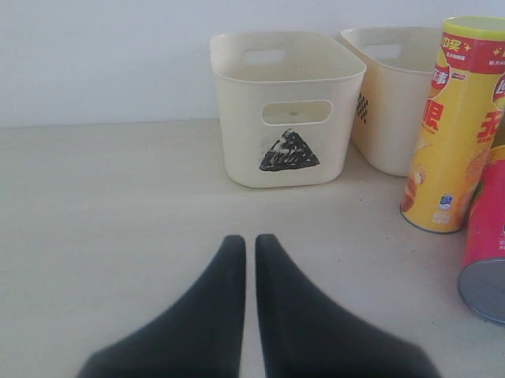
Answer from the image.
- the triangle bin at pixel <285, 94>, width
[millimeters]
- 154 mm
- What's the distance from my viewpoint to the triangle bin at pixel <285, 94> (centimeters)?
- 40.9 cm
